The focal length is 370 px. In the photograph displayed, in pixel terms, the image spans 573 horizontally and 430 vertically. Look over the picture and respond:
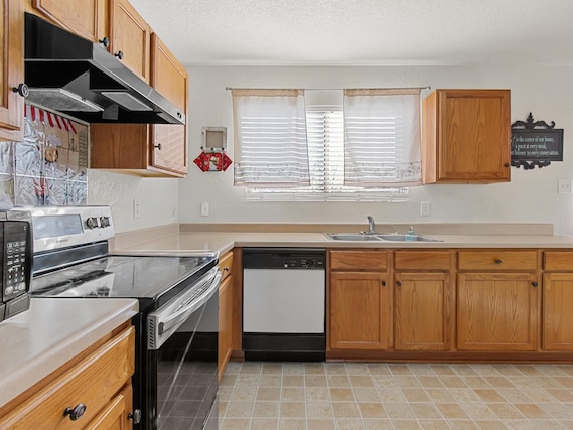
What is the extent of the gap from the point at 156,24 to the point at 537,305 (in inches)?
127

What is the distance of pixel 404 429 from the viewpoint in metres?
1.84

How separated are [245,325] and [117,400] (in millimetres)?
1659

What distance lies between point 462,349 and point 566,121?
7.19 ft

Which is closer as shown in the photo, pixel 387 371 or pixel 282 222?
pixel 387 371

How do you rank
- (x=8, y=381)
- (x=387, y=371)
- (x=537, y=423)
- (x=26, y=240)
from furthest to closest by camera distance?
(x=387, y=371) > (x=537, y=423) > (x=26, y=240) > (x=8, y=381)

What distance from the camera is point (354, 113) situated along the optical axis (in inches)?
124

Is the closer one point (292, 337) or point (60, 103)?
point (60, 103)

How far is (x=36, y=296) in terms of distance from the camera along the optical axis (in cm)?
108

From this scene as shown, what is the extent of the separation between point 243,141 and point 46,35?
2.16 m

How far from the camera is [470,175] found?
2801mm

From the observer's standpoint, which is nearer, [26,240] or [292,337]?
[26,240]

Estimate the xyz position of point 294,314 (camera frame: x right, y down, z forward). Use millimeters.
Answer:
(56, 693, 2570)

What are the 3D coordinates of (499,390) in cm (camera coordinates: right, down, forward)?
(130, 106, 224)

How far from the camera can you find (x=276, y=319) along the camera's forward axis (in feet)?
8.44

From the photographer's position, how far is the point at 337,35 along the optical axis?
2.62 metres

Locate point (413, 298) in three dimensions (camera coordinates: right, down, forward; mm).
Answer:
(880, 580, 2560)

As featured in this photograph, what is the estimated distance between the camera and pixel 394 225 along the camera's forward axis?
319cm

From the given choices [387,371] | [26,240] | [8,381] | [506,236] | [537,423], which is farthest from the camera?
[506,236]

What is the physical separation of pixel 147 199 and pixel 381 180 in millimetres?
1879

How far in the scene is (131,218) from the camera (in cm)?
236

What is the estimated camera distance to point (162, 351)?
1128 millimetres

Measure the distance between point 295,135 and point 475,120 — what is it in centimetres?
140
